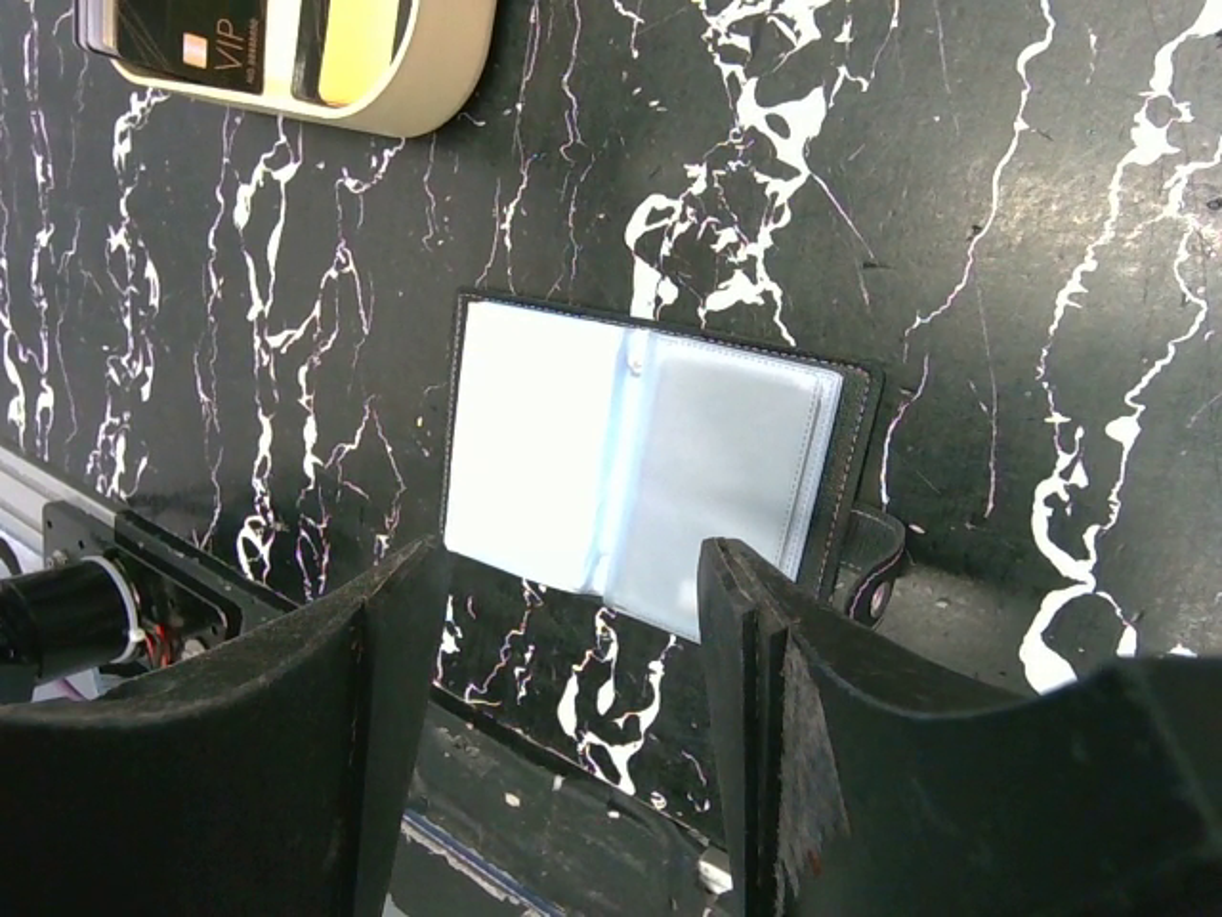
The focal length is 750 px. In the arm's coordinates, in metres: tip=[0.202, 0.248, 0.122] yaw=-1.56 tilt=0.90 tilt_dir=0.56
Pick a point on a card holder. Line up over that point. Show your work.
Card holder: at (617, 440)
Going straight down, the gripper lands at: (759, 480)
Offset right in the picture ≈ -0.051 m
Offset up in the picture ≈ 0.010 m
Picture right, in the arm's axes = (cos(yaw), sin(yaw)) = (cos(-1.56), sin(-1.56)) = (0.011, -1.000)
Picture up, in the arm's axes = (-sin(yaw), cos(yaw)) = (1.000, 0.011)
Move = offset right × picture right + offset up × picture up = -0.051 × (0.011, -1.000) + 0.010 × (1.000, 0.011) = (0.009, 0.051) m
Target = tip + move = (0.202, 0.248) + (0.009, 0.051) = (0.211, 0.299) m
Distance to move = √(0.009² + 0.051²) = 0.052 m
Lined up before the move (within 0.02 m)? 0.052 ≥ 0.02, so no
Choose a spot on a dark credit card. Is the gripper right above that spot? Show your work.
Dark credit card: at (205, 42)
Going straight down, the gripper lands at: (759, 480)
Offset right in the picture ≈ -0.231 m
Offset up in the picture ≈ 0.164 m
Picture right, in the arm's axes = (cos(yaw), sin(yaw)) = (cos(-1.56), sin(-1.56)) = (0.011, -1.000)
Picture up, in the arm's axes = (-sin(yaw), cos(yaw)) = (1.000, 0.011)
Move = offset right × picture right + offset up × picture up = -0.231 × (0.011, -1.000) + 0.164 × (1.000, 0.011) = (0.161, 0.233) m
Target = tip + move = (0.202, 0.248) + (0.161, 0.233) = (0.363, 0.481) m
Distance to move = √(0.161² + 0.233²) = 0.283 m
Lined up (within 0.02 m)? 0.283 ≥ 0.02, so no
